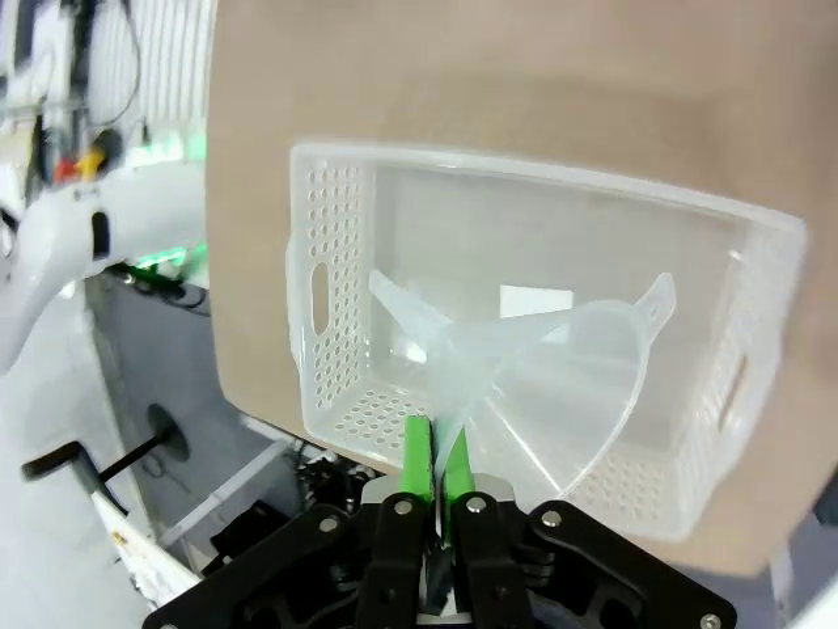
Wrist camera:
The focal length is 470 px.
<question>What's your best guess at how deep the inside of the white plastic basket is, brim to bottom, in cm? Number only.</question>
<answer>7.5</answer>
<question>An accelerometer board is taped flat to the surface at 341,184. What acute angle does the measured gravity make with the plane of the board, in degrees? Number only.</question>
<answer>3</answer>
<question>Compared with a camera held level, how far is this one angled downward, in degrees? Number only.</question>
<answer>57</answer>
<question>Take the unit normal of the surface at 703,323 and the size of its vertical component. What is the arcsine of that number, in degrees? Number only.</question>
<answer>89</answer>
